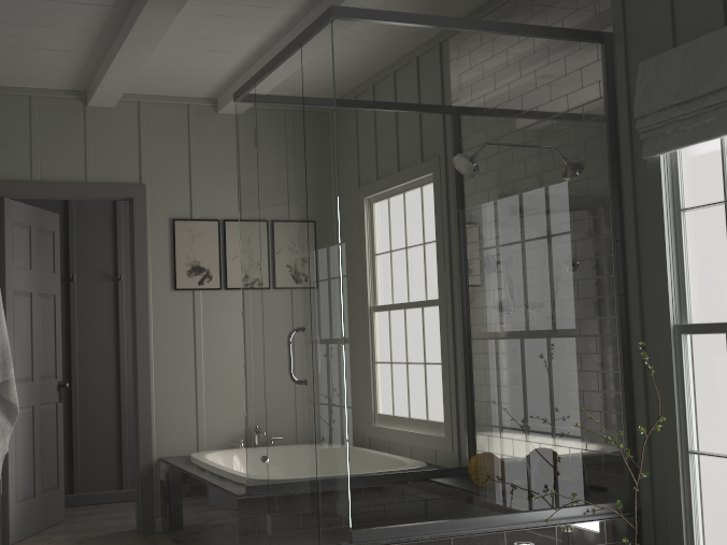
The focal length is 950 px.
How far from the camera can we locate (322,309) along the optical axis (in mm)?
3531

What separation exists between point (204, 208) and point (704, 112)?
3.53 metres

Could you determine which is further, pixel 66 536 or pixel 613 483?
pixel 66 536

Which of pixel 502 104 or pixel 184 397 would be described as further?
pixel 184 397

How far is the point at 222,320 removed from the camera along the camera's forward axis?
6130 millimetres

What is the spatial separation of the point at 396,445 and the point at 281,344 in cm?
78

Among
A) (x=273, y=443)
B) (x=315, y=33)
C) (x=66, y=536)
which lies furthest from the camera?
(x=66, y=536)

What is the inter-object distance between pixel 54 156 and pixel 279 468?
283 cm

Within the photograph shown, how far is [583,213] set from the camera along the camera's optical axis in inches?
150

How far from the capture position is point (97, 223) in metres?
7.13

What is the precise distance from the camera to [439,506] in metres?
3.45

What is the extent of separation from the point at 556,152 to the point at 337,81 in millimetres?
948

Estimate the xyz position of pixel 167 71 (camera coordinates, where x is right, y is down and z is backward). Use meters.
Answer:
(-1.16, -1.19, -5.56)

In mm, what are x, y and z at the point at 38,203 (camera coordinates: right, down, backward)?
(-2434, -516, -6960)

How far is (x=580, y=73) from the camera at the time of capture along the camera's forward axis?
386 centimetres

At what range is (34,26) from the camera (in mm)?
4668

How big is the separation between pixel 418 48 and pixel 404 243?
28.9 inches

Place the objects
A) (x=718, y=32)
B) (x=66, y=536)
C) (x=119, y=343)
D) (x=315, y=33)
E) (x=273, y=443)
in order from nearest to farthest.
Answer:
(x=718, y=32), (x=315, y=33), (x=273, y=443), (x=66, y=536), (x=119, y=343)

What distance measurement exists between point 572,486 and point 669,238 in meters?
1.00

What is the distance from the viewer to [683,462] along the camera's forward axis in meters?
3.56

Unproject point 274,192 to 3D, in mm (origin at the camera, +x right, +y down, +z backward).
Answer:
(-376, -337, -4007)

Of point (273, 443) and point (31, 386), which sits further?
point (31, 386)

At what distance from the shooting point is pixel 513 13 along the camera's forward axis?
4530mm
